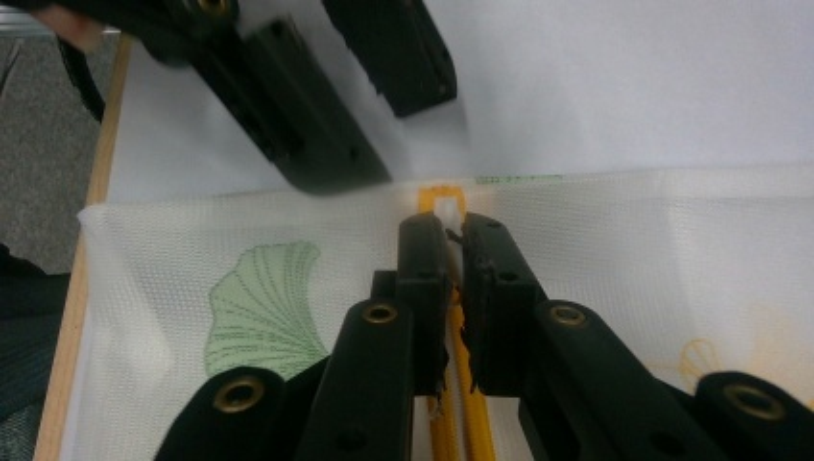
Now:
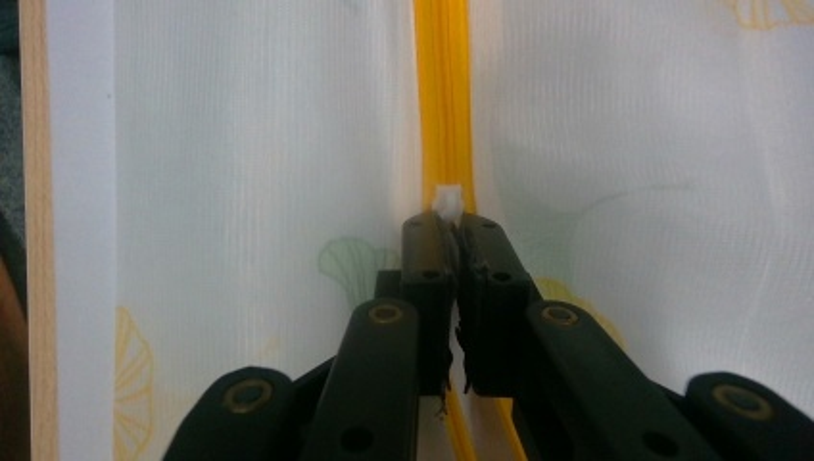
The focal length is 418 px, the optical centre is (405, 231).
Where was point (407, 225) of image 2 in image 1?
moved
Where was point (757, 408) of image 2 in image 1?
on the gripper
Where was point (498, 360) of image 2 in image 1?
on the gripper
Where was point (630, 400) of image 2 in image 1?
on the gripper
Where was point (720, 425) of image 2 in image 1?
on the gripper
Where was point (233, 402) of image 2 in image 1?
on the gripper
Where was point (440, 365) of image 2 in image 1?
on the gripper
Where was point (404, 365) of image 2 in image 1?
on the gripper
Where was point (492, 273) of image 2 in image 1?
on the gripper
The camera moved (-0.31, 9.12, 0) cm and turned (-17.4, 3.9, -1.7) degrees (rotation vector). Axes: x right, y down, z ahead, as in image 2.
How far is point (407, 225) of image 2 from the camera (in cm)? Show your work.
In image 1: it moved, so can't triangulate
Depth ≈ 9.5 cm
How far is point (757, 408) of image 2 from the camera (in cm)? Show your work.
In image 1: it moves with the camera, so can't triangulate
Depth ≈ 5.4 cm
